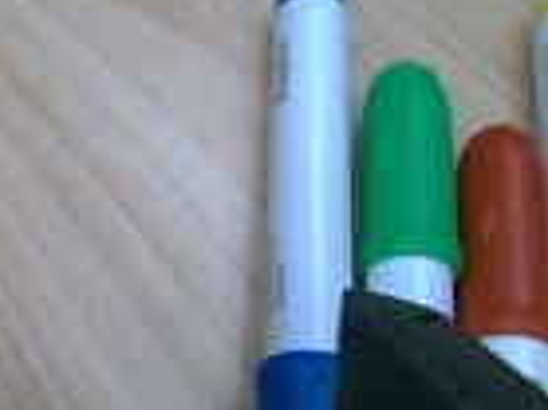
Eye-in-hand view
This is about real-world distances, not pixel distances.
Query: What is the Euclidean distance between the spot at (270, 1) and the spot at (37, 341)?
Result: about 9.8 cm
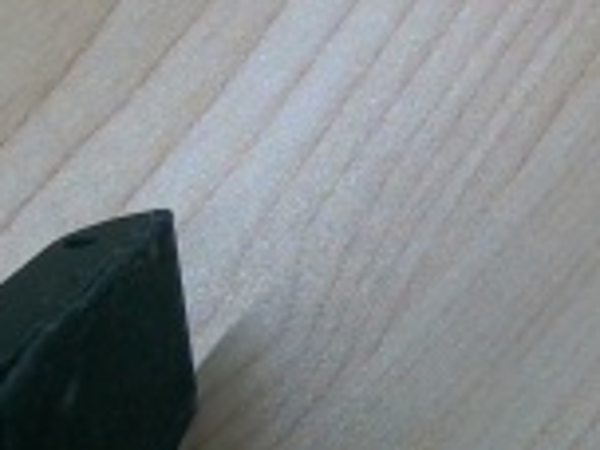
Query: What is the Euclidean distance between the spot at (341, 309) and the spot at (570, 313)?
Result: about 2.8 cm
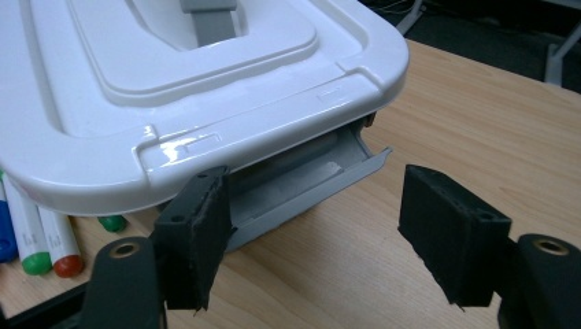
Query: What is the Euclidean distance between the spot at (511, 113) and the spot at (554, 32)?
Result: about 200.0 cm
